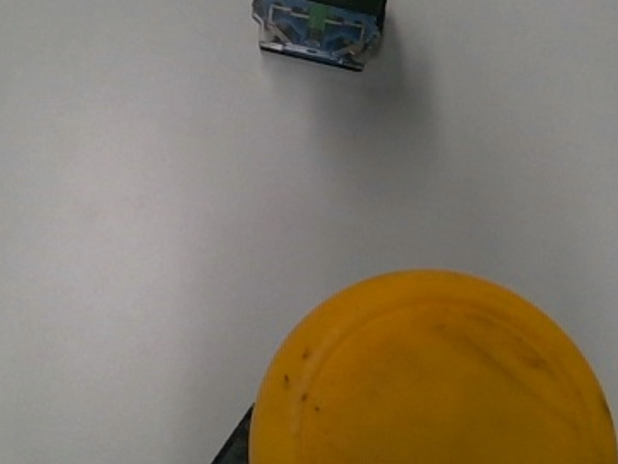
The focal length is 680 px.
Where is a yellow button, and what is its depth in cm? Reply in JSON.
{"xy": [435, 459], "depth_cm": 6.8}
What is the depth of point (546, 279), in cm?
18.9
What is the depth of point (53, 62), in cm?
19.4
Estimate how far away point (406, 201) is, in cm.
19.2
